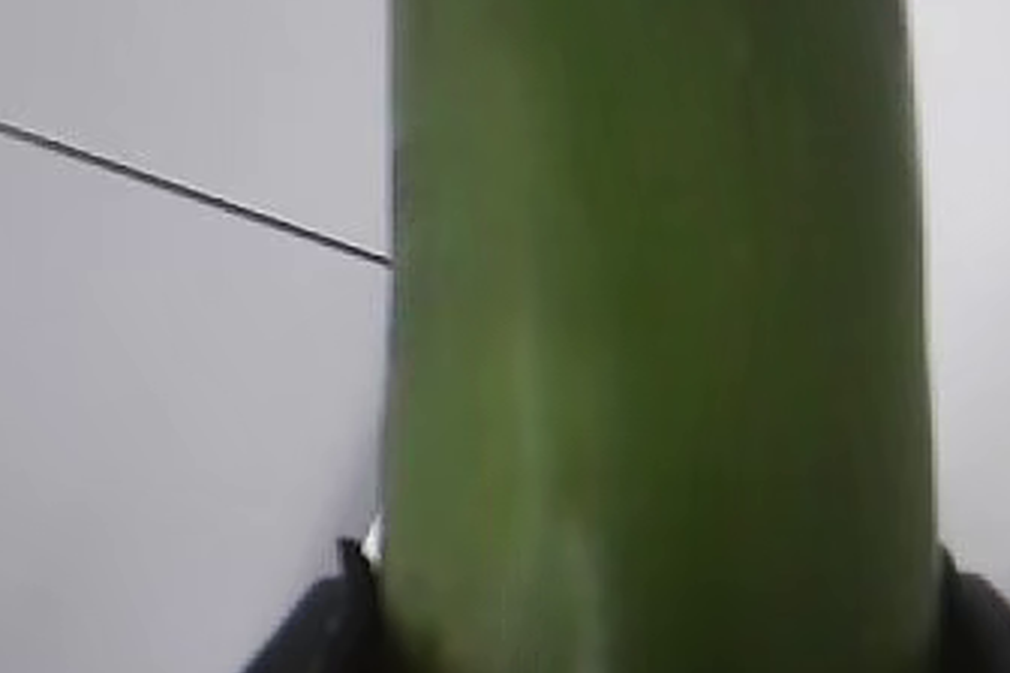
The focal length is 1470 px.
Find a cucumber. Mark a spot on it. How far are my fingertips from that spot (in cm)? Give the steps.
Where the fingertips would meet: pixel (647, 668), depth ≈ 12.1 cm
Cucumber: pixel (659, 566), depth ≈ 8.9 cm
Ahead = object depth − fingertip depth = 8.9 − 12.1 = -3.2 cm
Right of the fingertips ≈ 0.1 cm
Down from the fingertips ≈ -1.3 cm
Total distance = √(ahead² + right² + down²) = √((-3.2)² + 0.1² + (-1.3)²) = 3.5 cm
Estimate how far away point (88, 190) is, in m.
0.68
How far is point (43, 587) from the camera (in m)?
0.75
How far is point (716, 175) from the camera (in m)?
0.09
